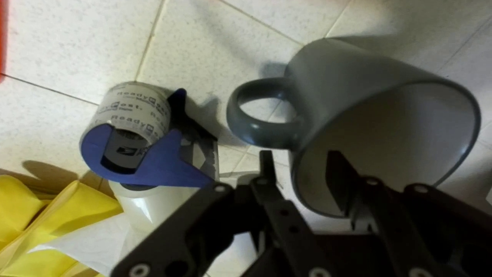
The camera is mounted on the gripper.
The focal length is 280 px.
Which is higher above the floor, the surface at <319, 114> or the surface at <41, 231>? the surface at <319, 114>
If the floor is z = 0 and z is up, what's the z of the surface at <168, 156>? 5.6 centimeters
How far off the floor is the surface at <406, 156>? 8.0 centimeters
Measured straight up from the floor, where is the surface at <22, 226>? 4.0 centimeters
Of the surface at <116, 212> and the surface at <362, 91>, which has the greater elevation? the surface at <362, 91>
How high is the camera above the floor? 19.3 centimeters
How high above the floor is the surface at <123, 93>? 1.6 centimeters
